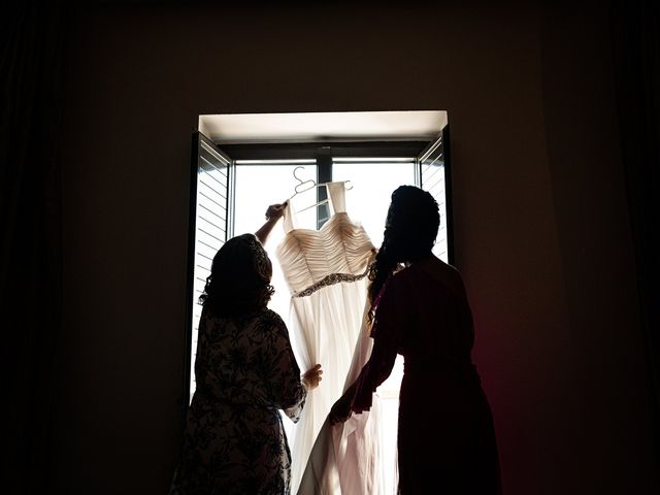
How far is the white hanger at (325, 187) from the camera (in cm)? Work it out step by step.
Opposite edges: (292, 170), (352, 189)
True span ≈ 27.0 cm
Apparent span = √((352 − 292)² + (189 − 170)²) = 63 px
Focal length ≈ 610 px
Distance = focal length × true span ÷ apparent span = 610 × 27.0 ÷ 63 = 261.4 cm
